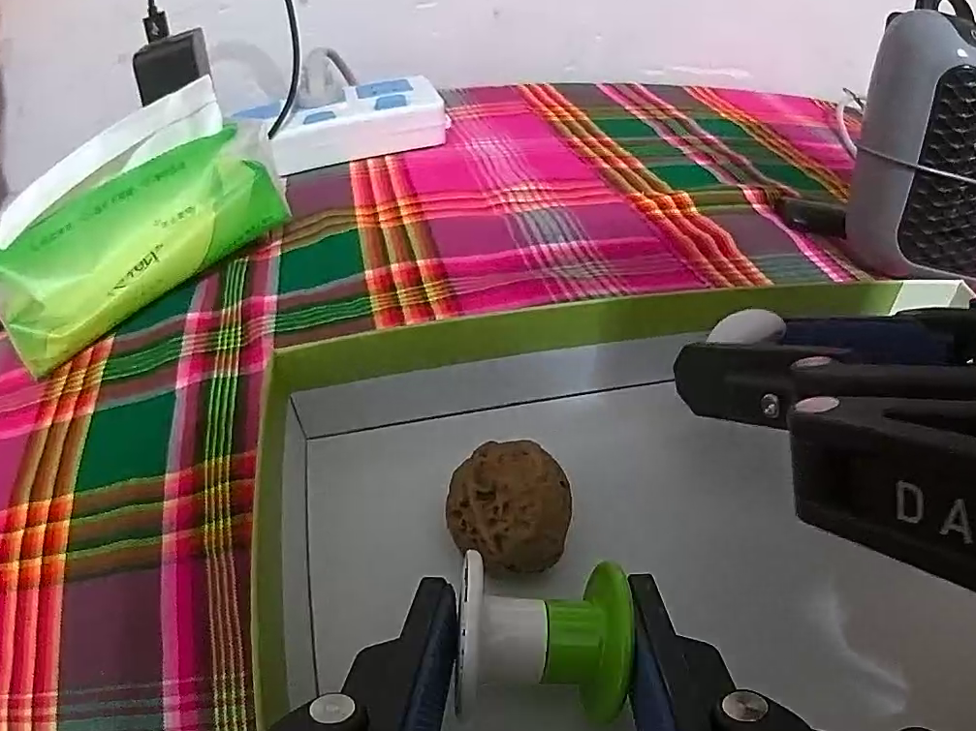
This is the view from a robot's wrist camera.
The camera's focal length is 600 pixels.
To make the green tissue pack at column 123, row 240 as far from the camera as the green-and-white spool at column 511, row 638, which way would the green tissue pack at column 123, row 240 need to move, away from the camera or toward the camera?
toward the camera
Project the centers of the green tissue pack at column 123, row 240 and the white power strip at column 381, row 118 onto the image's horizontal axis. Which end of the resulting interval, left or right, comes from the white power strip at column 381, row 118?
right
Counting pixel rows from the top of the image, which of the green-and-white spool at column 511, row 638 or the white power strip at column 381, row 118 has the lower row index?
the white power strip
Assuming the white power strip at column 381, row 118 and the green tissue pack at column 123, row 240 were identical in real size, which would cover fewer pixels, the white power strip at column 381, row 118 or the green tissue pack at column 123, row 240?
the white power strip
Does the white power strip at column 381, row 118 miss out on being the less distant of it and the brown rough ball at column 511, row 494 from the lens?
yes
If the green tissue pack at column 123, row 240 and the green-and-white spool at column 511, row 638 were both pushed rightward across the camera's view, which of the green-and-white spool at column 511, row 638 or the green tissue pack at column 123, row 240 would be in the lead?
the green-and-white spool
